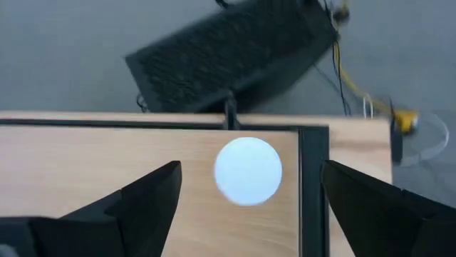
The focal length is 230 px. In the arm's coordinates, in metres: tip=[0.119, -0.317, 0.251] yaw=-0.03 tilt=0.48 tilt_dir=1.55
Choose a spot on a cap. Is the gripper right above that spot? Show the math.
Cap: pixel (248, 171)
Where the gripper would land: (245, 165)
Gap right in the image: about 0.002 m
Gap up in the image: about -0.004 m
Image right, in the arm's axes = (cos(yaw), sin(yaw)) = (cos(-0.03), sin(-0.03)) = (1.000, -0.030)
Image up, in the arm's axes = (-sin(yaw), cos(yaw)) = (0.030, 1.000)
Move = gap right * image right + gap up * image up = 0.002 * (1.000, -0.030) + (-0.004) * (0.030, 1.000) = (0.002, -0.004) m
Goal = tip + move = (0.119, -0.317) + (0.002, -0.004) = (0.121, -0.321) m
Distance to move = sqrt(0.002^2 + (-0.004)^2) = 0.004 m
Lined up (within 0.02 m)? 0.004 < 0.02, so yes
